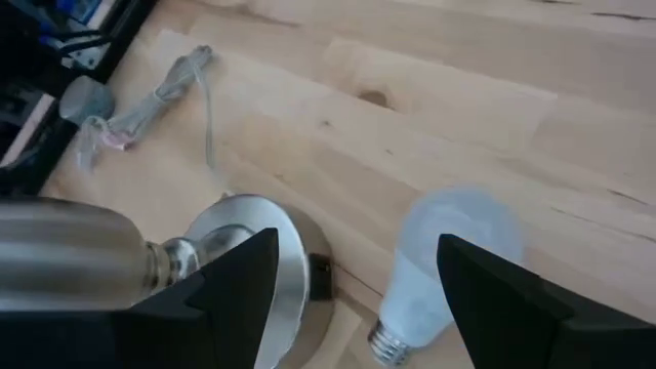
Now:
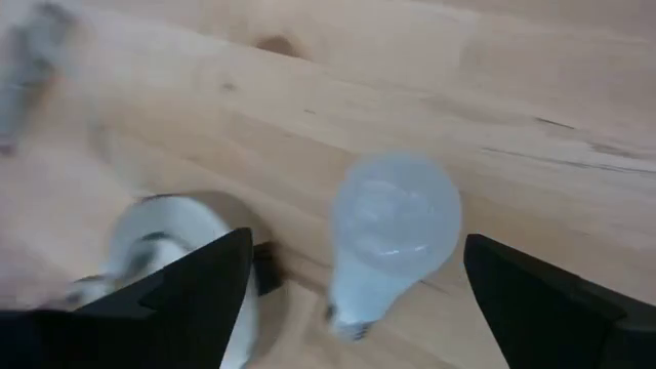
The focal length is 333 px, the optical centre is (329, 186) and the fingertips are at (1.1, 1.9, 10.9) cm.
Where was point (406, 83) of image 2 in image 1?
[483, 142]
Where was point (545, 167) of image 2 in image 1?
[614, 236]
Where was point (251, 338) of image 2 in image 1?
[288, 348]
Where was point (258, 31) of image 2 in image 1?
[361, 85]
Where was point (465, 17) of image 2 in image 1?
[545, 97]
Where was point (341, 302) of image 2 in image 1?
[389, 321]
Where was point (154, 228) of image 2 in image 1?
[233, 220]
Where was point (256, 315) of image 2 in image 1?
[299, 324]
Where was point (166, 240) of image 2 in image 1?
[241, 229]
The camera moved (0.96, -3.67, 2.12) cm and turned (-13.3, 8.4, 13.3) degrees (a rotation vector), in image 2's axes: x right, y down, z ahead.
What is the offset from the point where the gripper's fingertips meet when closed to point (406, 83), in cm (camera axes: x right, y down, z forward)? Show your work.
In image 1: (483, 142)
Lens distortion: small
Without the rotation = (483, 142) rotated by (13.3, -8.4, -13.3) degrees = (413, 34)
Shift in y = 34 - 83 = -49 px
Pixels from centre = 34 - 186 = -152 px
Depth = (focal length * move down - pixels from centre * move ahead) / shift = (333 * (-3.67) - (-152) * 2.12) / (-49) = (-1222.11 - (-322.24)) / (-49) = -899.87 / (-49) = 18.4 cm
Right of the camera = (x - centre x) * depth / focal length = (406 - 329) * 18.4 / 333 = 4.3 cm
Down from the camera = (y - centre y) * depth / focal length = (83 - 186) * 18.4 / 333 = -5.7 cm
Offset = (right, down, depth) - fingertips = (4.3, -5.7, 18.4) - (1.1, 1.9, 10.9) = (3.2, -7.6, 7.5) cm
Between the fingers? no
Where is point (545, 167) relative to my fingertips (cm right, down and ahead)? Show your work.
In image 1: (614, 236)
Lens distortion: small
Without the rotation = (614, 236) rotated by (13.3, -8.4, -13.3) degrees = (537, 102)
Shift in y = 102 - 167 = -65 px
Pixels from centre = 102 - 186 = -84 px
Depth = (focal length * move down - pixels from centre * move ahead) / shift = (333 * (-3.67) - (-84) * 2.12) / (-65) = (-1222.11 - (-178.08)) / (-65) = -1044.03 / (-65) = 16.1 cm
Right of the camera = (x - centre x) * depth / focal length = (545 - 329) * 16.1 / 333 = 10.4 cm
Down from the camera = (y - centre y) * depth / focal length = (167 - 186) * 16.1 / 333 = -0.9 cm
Offset = (right, down, depth) - fingertips = (10.4, -0.9, 16.1) - (1.1, 1.9, 10.9) = (9.3, -2.8, 5.2) cm
Between the fingers? no
